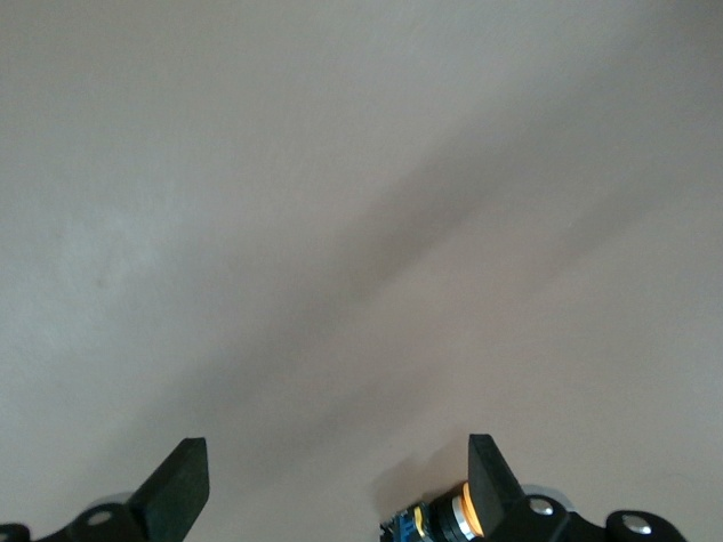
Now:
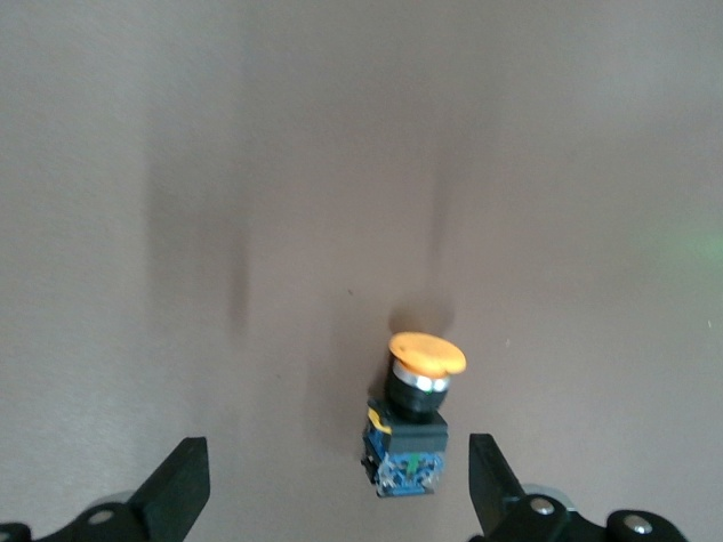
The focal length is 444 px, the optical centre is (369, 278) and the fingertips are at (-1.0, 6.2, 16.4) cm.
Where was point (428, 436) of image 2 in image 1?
out of view
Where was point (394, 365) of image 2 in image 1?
[455, 498]
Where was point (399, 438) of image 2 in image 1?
out of view
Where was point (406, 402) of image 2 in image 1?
[445, 527]
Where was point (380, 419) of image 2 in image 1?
[422, 521]
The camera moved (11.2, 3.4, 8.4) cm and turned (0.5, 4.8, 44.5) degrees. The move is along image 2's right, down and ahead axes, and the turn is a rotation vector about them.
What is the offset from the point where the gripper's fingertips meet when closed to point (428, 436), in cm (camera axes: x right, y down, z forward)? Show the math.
Same point in image 1: out of view, so can't triangulate
Depth by eye ≈ 22.4 cm
Right of the camera = (x - centre x) * depth / focal length = (428 - 369) * 22.4 / 444 = 3.0 cm
Down from the camera = (y - centre y) * depth / focal length = (436 - 278) * 22.4 / 444 = 8.0 cm
From the fingertips = (right, down, depth) - fingertips = (3.0, 8.0, 22.4) - (-1.0, 6.2, 16.4) = (4.0, 1.8, 6.0) cm
Between the fingers? no
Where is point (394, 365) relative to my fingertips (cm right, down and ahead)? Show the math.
Same point in image 1: (455, 498)
Lens distortion: small
With the camera's turn undone = (455, 498) rotated by (-0.5, -4.8, -44.5) degrees = (548, 389)
Disparity in x = 548 - 394 = 154 px
Pixels from centre = 548 - 369 = 179 px
Depth = (focal length * move right - pixels from centre * move ahead) / disparity = (444 * 11.2 - 179 * 8.4) / 154 = (4972.8 - 1503.6) / 154 = 3469.2 / 154 = 22.5 cm
Right of the camera = (x - centre x) * depth / focal length = (394 - 369) * 22.5 / 444 = 1.3 cm
Down from the camera = (y - centre y) * depth / focal length = (365 - 278) * 22.5 / 444 = 4.4 cm
From the fingertips = (right, down, depth) - fingertips = (1.3, 4.4, 22.5) - (-1.0, 6.2, 16.4) = (2.3, -1.8, 6.1) cm
Between the fingers? no
